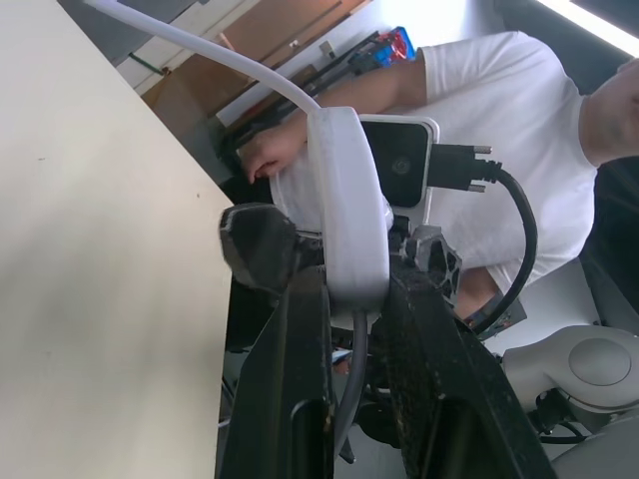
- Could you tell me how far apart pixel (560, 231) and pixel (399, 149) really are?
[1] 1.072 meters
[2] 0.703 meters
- 2
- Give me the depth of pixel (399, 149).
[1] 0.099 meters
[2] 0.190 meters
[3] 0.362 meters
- 2
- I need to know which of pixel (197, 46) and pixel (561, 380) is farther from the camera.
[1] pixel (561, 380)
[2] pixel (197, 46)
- 1
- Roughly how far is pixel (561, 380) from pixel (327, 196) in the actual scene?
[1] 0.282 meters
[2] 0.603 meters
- 1
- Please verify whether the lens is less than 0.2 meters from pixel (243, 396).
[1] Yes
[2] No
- 1
